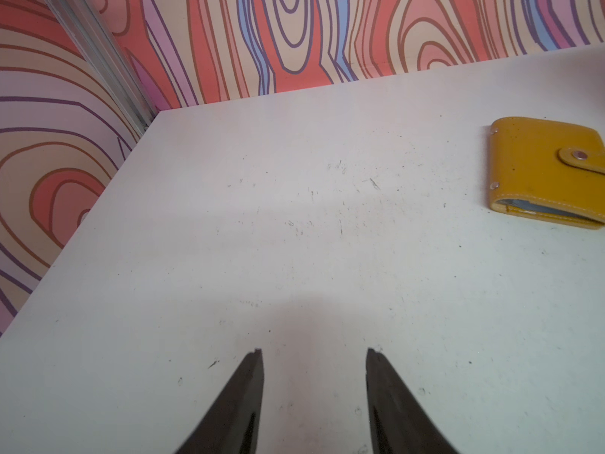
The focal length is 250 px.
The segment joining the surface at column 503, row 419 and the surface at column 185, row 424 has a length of 0.170 m.
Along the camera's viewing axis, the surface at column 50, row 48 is 0.313 m out.
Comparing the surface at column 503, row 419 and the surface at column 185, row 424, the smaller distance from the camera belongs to the surface at column 503, row 419.
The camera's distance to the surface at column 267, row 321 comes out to 0.177 m.
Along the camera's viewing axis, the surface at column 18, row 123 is 0.276 m out.
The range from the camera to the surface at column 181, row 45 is 0.378 m.
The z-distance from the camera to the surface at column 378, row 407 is 0.079 m.
